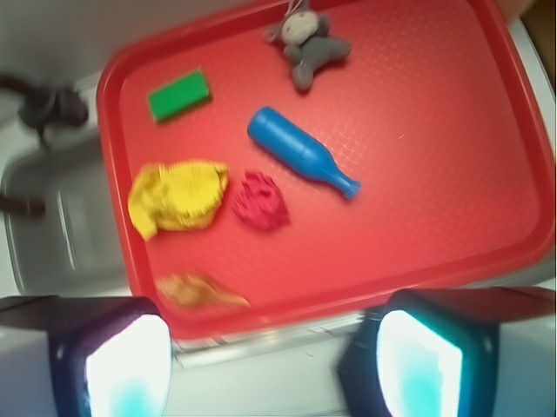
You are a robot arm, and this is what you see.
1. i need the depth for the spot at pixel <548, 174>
245 millimeters
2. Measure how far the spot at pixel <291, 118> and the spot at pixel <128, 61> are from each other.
193 millimeters
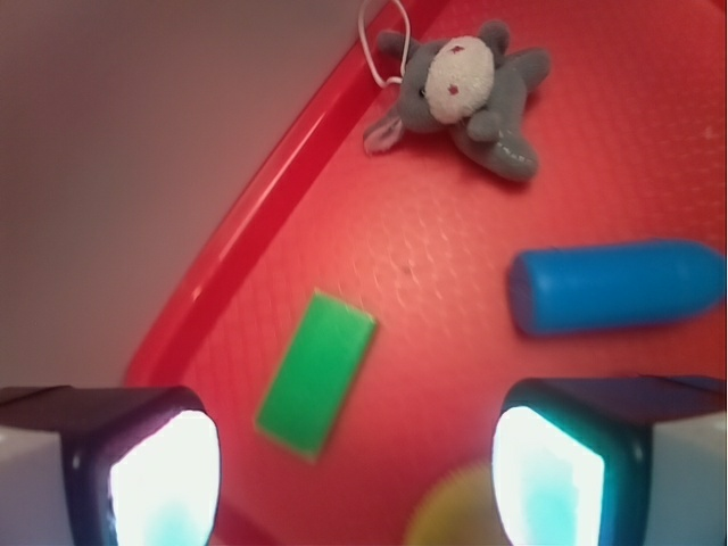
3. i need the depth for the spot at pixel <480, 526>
136 millimeters
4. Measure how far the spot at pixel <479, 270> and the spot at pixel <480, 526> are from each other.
105 millimeters
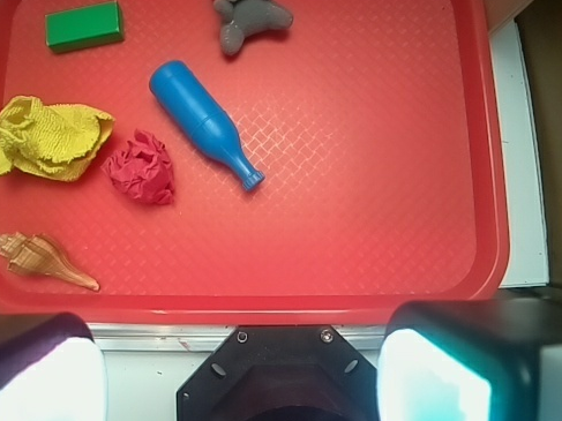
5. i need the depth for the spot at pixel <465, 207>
326 millimeters
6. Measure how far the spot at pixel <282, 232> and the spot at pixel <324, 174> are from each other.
58 millimeters
